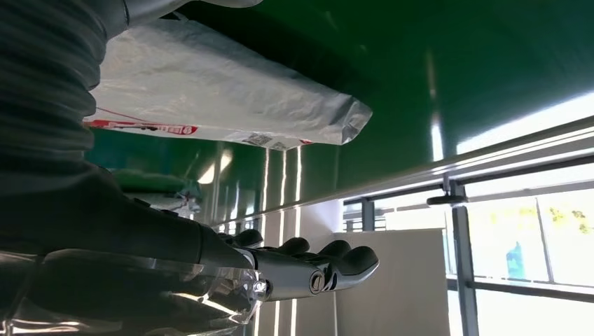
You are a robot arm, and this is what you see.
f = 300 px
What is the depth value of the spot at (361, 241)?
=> 397.9 cm
